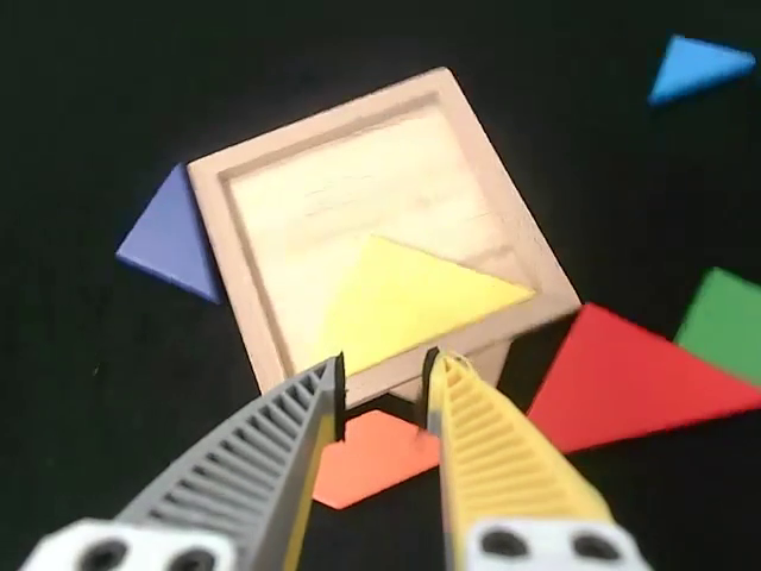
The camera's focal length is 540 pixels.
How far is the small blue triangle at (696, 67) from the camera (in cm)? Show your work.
Real size ≈ 2.3 cm
Opposite edges: (687, 39), (704, 88)
Size in the image = √((704 - 687)² + (88 - 39)²) = 52 px
Depth = focal length · real size / size in the image = 540 · 2.3 / 52 = 23.9 cm
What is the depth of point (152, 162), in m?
0.240
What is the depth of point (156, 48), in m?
0.262
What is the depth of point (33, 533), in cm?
19.2
